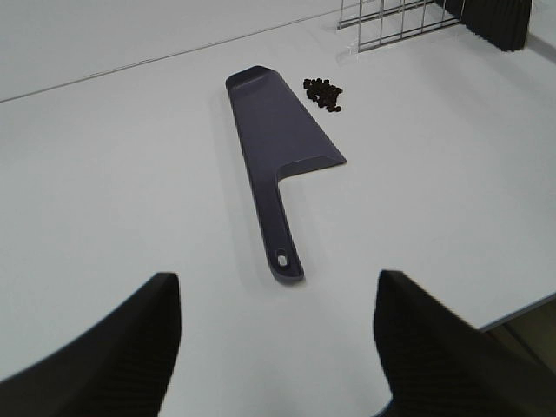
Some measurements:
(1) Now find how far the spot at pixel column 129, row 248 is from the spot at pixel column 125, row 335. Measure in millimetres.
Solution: 392 millimeters.
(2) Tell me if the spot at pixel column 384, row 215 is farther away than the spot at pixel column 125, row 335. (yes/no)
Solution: Yes.
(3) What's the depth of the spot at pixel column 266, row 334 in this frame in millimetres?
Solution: 378 millimeters.
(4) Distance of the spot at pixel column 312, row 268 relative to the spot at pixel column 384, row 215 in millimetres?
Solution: 99 millimeters.
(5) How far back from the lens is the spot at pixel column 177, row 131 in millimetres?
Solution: 576 millimeters.
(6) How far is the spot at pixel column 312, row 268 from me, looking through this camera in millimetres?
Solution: 416 millimeters.
